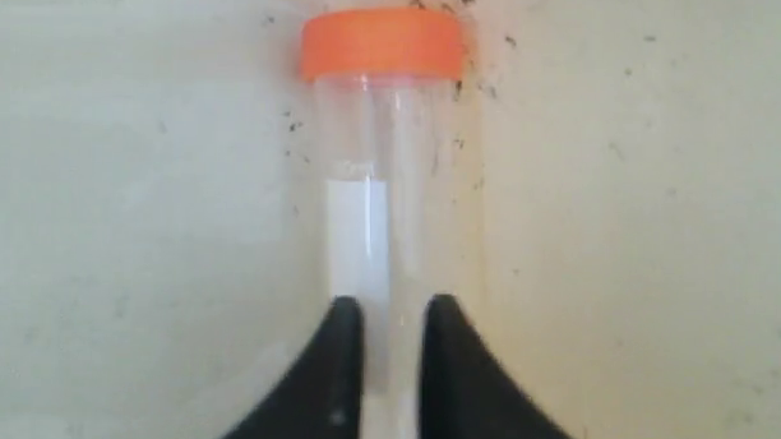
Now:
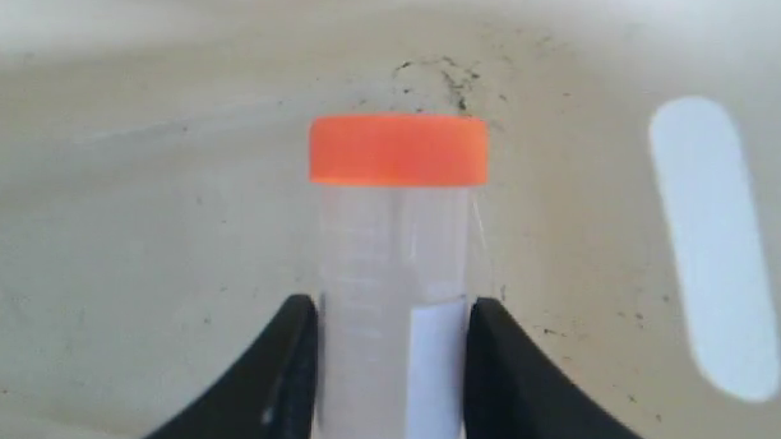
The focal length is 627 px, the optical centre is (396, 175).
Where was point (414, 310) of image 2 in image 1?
moved
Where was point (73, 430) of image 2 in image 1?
out of view
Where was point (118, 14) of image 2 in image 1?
out of view
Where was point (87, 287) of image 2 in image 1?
out of view
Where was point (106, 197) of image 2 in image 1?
out of view
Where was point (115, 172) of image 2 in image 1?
out of view
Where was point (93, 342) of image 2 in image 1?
out of view
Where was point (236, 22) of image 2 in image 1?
out of view
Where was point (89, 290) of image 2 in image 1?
out of view
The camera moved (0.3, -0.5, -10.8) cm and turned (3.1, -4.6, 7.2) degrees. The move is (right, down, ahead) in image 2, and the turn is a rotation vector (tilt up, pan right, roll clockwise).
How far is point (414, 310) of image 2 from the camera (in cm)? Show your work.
In image 1: it moved, so can't triangulate
Depth by eye ≈ 10.4 cm
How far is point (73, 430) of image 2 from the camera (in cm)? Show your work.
In image 1: out of view, so can't triangulate
Depth by eye ≈ 20.6 cm
